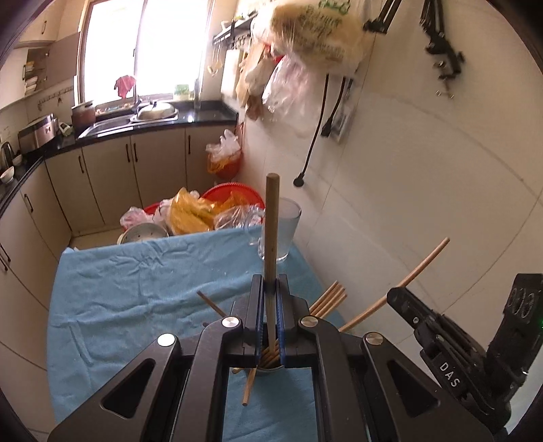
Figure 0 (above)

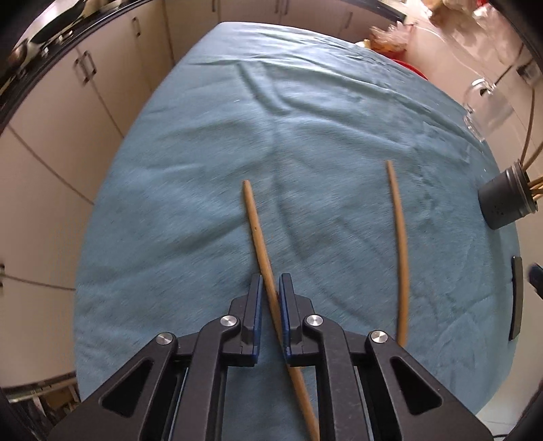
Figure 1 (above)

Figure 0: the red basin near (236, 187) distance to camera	36.6 in
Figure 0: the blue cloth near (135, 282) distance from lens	15.7 in
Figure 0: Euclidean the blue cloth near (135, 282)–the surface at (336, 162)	23.5 in
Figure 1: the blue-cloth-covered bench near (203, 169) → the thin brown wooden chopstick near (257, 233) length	2.5 in
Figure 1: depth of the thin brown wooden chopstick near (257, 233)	5.3 in
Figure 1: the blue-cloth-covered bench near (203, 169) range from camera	5.8 in
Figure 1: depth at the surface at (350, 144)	6.9 in
